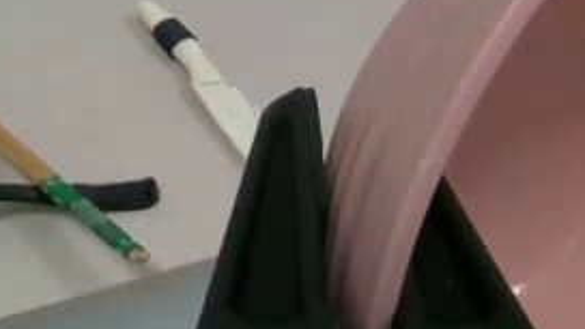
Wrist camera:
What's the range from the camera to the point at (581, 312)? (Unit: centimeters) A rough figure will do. approximately 16cm
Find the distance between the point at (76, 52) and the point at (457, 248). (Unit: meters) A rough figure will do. approximately 0.43m
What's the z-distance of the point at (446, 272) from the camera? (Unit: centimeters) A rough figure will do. approximately 8cm
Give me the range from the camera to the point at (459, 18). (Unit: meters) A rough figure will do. approximately 0.08m
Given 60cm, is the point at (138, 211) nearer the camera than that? yep
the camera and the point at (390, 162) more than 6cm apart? yep
